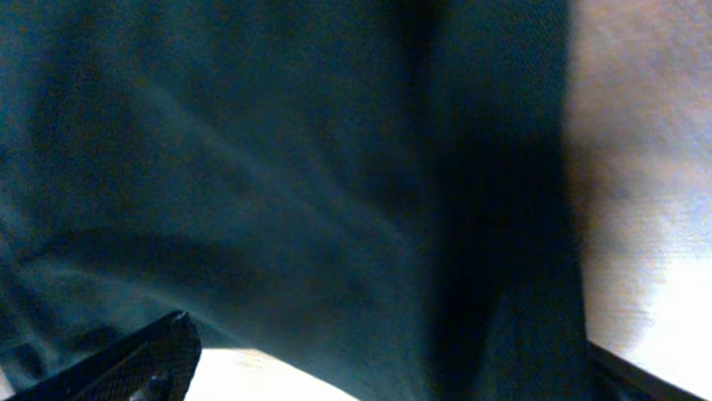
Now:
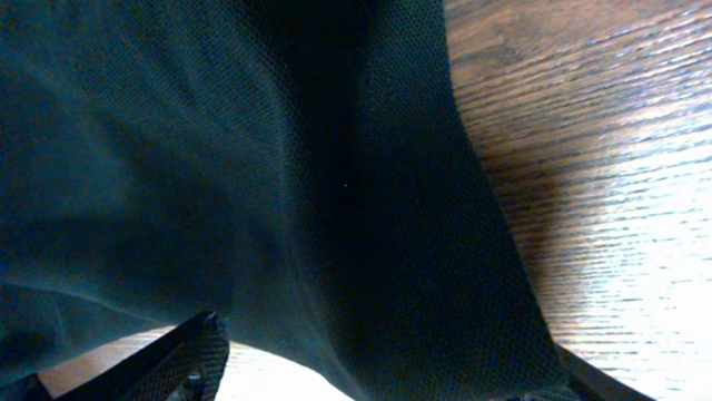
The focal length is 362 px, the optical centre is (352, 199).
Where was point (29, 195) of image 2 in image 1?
[150, 210]
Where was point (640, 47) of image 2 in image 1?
out of view
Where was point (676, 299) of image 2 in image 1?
out of view
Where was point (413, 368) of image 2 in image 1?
out of view
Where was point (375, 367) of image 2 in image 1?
out of view
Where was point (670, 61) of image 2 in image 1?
out of view
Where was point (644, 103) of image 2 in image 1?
out of view
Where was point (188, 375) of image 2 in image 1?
on the gripper
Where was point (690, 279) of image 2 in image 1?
out of view
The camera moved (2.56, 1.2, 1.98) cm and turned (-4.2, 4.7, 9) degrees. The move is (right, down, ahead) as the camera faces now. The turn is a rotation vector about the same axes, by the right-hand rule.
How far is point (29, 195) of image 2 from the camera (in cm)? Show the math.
Same point in image 1: (150, 210)
Lens distortion: small
Without the rotation = (150, 210) rotated by (4.2, -4.7, -9) degrees = (112, 219)
Disparity in x = 112 - 29 = 83 px
Pixels from centre = 112 - 352 = -240 px
Depth = (focal length × move right - pixels from centre × move ahead) / disparity = (362 × 2.56 - (-240) × 1.98) / 83 = (926.72 - (-475.2)) / 83 = 1401.92 / 83 = 16.9 cm
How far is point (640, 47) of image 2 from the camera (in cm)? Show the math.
Same point in image 1: out of view, so can't triangulate
Estimated depth ≈ 6.6 cm
